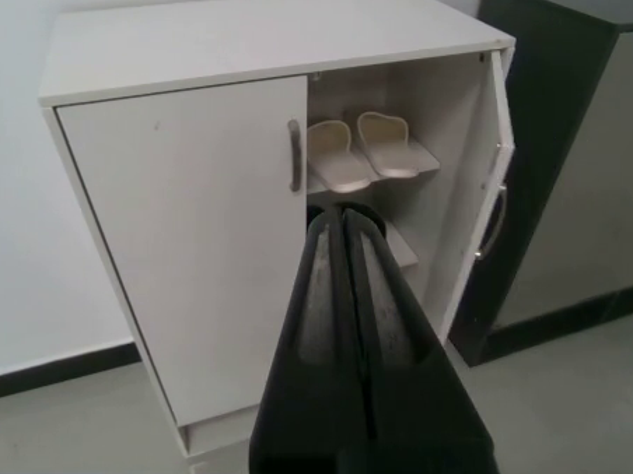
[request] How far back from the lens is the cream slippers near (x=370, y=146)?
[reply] 66.7cm.
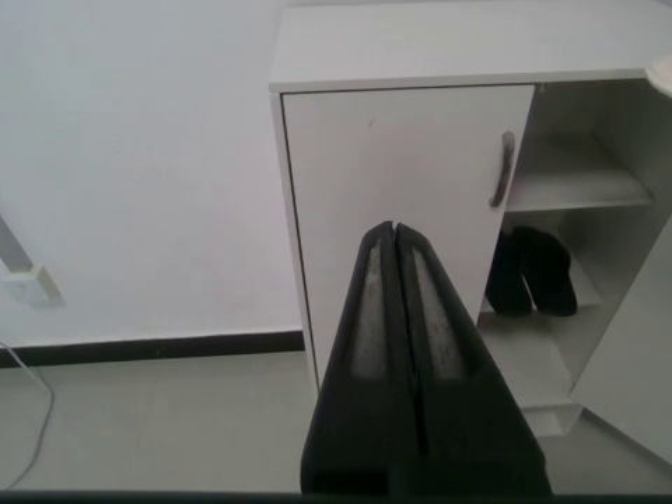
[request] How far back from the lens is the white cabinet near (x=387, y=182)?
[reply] 45.6cm.
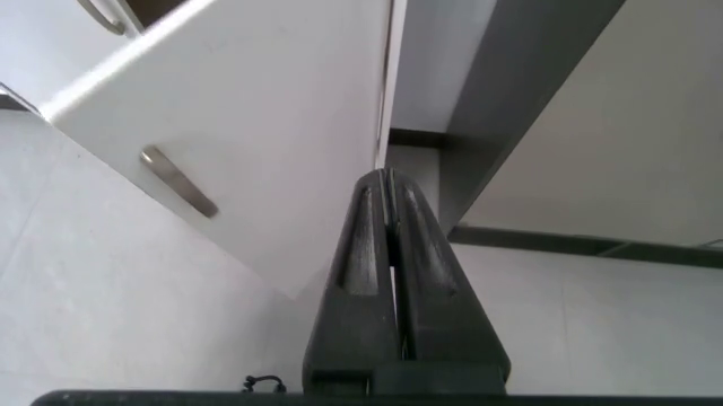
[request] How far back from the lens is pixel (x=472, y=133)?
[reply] 77.7cm.
